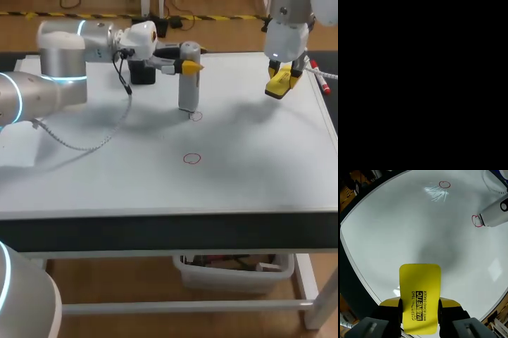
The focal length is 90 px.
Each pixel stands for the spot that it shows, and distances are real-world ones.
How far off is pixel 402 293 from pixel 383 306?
27 millimetres

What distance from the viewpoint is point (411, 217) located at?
0.202 metres

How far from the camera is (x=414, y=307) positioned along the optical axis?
0.283ft

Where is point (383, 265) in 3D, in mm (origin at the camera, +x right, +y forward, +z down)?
(-96, 193, 25)

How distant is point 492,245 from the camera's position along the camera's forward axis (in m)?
0.199

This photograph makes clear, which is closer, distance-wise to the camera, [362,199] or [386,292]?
[386,292]

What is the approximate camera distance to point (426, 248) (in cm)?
19.6

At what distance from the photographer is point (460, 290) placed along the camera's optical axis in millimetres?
190

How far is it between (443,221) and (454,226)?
0.095ft

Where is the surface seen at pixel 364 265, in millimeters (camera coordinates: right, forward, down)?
(-157, 193, 29)

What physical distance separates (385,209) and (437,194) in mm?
152

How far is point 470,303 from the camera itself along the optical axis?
0.187 m

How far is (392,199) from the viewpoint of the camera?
206 mm

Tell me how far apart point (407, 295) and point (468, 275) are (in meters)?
0.166

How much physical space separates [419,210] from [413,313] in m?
0.217

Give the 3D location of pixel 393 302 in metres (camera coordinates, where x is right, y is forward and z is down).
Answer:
(-0.032, 0.078, 0.051)

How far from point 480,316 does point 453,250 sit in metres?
0.234

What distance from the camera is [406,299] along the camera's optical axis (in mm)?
88

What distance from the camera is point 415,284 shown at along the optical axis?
0.299ft
